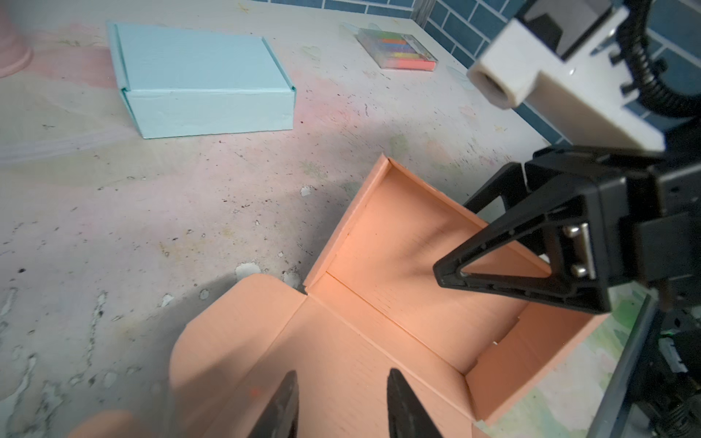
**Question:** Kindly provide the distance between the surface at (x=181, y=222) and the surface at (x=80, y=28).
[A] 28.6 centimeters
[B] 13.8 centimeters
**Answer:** [A] 28.6 centimeters

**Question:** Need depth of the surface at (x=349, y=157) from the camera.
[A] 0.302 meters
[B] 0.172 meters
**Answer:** [A] 0.302 meters

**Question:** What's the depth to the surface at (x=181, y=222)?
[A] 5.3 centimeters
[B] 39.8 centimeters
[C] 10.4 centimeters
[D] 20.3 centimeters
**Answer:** [D] 20.3 centimeters

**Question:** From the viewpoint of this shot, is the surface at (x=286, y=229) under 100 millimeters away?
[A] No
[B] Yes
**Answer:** [A] No

